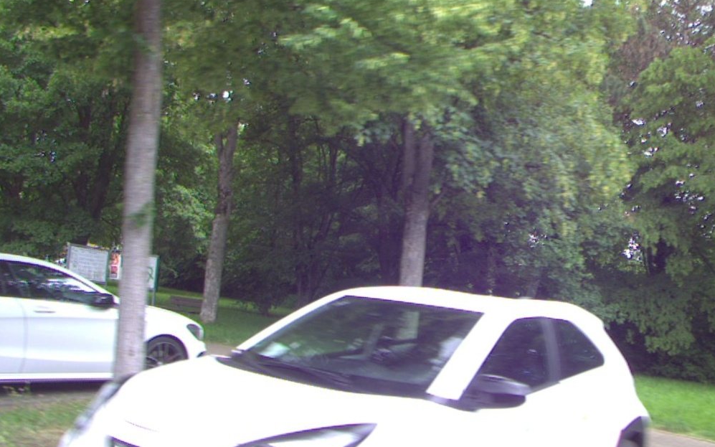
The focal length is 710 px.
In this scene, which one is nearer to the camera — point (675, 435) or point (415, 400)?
point (415, 400)

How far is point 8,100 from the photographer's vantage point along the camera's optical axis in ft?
79.1

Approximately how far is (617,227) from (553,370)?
18.0 metres

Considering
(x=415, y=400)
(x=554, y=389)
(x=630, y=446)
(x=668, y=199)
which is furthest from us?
(x=668, y=199)

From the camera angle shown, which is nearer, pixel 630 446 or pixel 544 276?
pixel 630 446

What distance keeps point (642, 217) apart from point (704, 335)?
17.7ft

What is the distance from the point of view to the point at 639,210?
2493cm

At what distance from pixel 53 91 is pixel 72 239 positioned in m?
4.96

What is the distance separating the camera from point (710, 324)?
23.2 metres

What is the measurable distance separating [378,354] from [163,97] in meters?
2.76

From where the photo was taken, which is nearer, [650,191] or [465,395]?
[465,395]

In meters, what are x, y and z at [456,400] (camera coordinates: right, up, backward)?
(0.44, -0.76, -3.07)

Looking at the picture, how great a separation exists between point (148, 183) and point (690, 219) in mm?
23040

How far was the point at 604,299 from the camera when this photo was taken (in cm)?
2366

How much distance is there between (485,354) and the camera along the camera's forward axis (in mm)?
3327

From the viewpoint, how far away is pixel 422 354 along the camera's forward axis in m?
4.72

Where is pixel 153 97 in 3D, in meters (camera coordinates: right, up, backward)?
(-1.56, 0.92, -6.00)

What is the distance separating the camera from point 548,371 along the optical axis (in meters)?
3.80

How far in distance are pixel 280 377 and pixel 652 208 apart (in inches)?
834

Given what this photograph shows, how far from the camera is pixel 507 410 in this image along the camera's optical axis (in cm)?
303

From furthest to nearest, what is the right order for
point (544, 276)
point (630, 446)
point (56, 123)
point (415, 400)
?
point (56, 123) → point (544, 276) → point (630, 446) → point (415, 400)

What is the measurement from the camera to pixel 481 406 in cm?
307

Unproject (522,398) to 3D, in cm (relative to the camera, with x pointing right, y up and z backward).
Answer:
(74, -75, -304)
